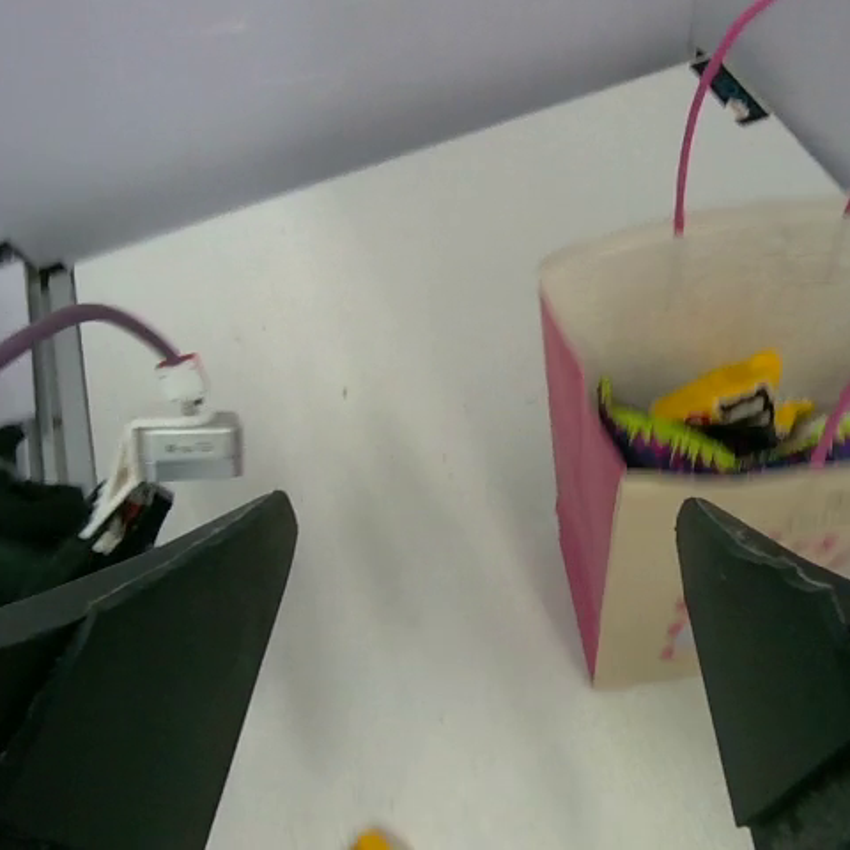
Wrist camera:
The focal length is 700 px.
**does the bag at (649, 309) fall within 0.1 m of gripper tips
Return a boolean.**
False

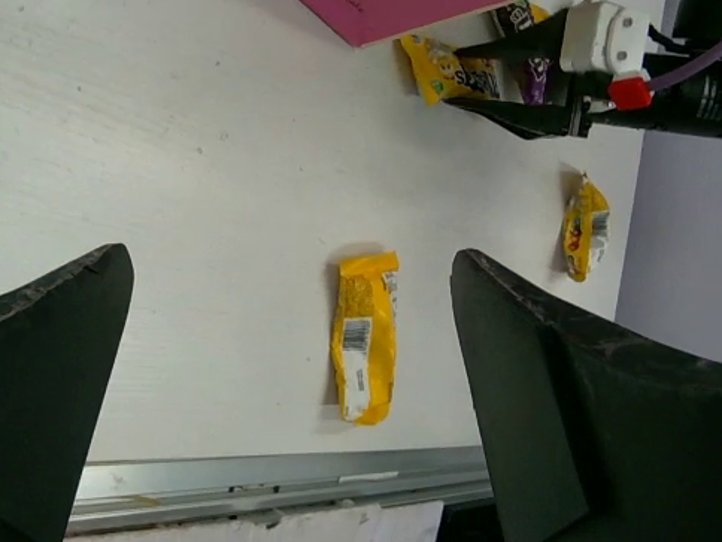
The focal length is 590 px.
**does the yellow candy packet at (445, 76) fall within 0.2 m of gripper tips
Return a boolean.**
False

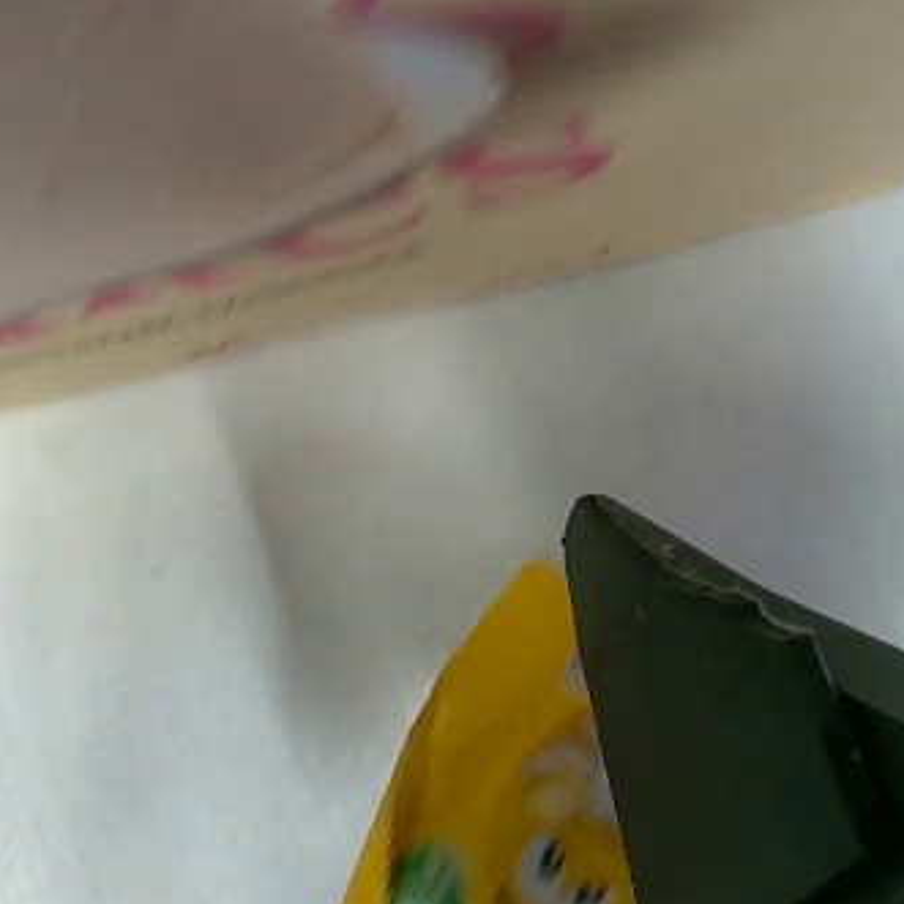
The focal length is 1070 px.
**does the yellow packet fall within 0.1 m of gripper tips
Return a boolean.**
True

